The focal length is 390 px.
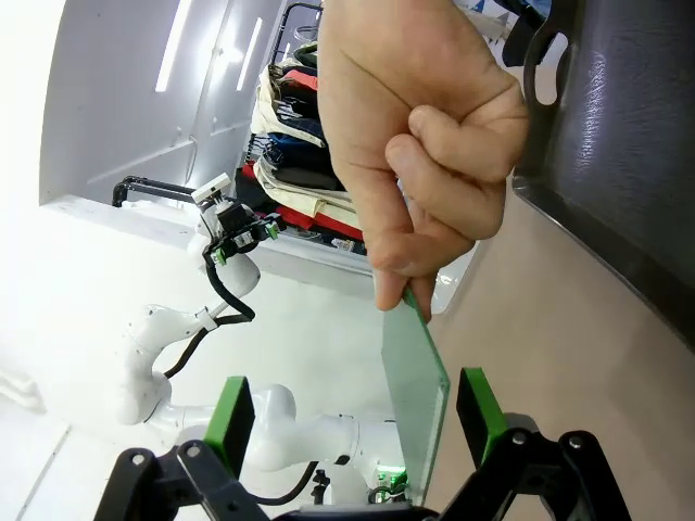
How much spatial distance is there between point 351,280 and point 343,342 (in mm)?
323

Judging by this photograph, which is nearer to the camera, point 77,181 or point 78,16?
point 78,16

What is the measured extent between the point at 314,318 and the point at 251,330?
1.122 ft

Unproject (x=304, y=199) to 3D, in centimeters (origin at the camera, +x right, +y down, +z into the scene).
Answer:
(-20.1, -32.7, 179.0)

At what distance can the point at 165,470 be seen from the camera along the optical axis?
9.0 centimetres

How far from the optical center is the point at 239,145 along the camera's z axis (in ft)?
19.739

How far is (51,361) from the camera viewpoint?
211.9cm

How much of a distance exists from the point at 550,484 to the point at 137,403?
0.878 metres

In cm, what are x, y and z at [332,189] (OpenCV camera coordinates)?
(-7.1, -37.3, 179.5)

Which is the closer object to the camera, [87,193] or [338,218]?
[338,218]

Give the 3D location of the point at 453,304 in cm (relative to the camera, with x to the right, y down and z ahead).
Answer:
(16.0, 5.3, 57.9)

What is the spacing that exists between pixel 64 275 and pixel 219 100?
3236 mm

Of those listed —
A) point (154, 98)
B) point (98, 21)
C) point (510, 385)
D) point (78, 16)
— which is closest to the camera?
point (510, 385)

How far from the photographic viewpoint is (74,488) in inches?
78.48

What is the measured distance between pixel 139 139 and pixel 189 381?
6.293ft

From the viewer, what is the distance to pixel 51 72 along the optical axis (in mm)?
1366

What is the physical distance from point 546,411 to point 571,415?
0.111 ft

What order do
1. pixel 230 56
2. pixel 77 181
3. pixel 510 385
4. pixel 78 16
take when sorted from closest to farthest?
pixel 510 385 < pixel 78 16 < pixel 77 181 < pixel 230 56

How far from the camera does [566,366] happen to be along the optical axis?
29.8 cm

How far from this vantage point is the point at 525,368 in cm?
35.8

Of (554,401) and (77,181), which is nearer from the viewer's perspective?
(554,401)

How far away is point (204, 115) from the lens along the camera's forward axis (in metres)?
3.972

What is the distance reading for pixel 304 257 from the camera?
210.2 cm
